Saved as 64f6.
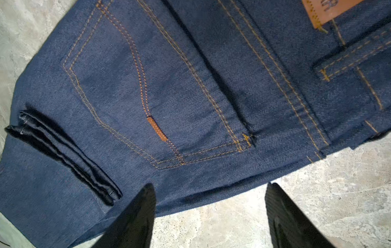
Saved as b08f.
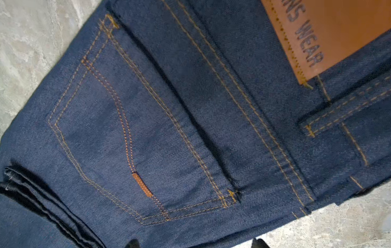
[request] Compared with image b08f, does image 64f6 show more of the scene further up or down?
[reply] down
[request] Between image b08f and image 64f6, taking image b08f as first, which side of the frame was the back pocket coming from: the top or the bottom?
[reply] the bottom
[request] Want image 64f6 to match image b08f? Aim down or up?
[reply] up
